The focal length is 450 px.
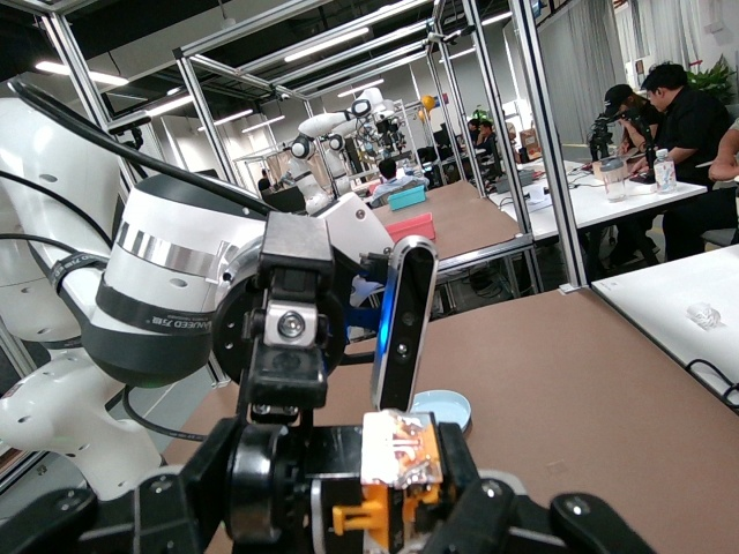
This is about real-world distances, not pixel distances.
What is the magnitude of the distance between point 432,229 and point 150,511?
235.0cm

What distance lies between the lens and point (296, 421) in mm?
149

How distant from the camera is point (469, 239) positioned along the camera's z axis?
215.2 cm

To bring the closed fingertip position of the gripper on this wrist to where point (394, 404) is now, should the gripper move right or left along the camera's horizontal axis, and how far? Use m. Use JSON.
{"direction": "right", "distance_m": 0.021}

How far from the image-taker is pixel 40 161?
0.424m

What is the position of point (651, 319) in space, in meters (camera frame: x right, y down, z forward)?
(0.630, 0.091, 1.000)

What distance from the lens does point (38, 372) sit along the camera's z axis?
2.189ft

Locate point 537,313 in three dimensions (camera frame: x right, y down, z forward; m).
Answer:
(0.448, 0.094, 1.210)

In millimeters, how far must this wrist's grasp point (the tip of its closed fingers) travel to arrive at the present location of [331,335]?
47

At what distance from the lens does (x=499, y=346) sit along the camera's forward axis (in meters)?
1.108

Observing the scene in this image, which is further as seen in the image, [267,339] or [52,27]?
[52,27]

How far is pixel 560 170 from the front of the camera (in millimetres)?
1206

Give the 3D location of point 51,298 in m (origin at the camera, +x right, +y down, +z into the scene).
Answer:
(-0.446, 0.027, 0.615)

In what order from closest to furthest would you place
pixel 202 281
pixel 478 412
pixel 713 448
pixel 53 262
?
1. pixel 202 281
2. pixel 53 262
3. pixel 713 448
4. pixel 478 412

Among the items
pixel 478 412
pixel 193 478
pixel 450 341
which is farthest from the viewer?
pixel 450 341

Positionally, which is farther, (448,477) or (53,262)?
(53,262)

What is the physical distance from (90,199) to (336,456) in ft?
1.447

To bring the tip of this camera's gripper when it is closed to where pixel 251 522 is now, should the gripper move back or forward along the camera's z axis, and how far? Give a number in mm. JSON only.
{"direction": "back", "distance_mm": 39}

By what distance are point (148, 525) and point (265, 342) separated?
63 millimetres

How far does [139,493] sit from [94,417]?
69.6cm

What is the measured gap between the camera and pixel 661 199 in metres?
1.947

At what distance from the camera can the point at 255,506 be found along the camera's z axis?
125 millimetres

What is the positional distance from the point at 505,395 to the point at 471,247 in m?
1.180

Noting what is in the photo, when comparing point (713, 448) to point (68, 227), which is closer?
point (68, 227)

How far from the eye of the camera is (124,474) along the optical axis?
2.376 ft

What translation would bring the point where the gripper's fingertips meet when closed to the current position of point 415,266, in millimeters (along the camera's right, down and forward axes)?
(30, -66, 41)

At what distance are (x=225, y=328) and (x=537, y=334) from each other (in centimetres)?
101.7
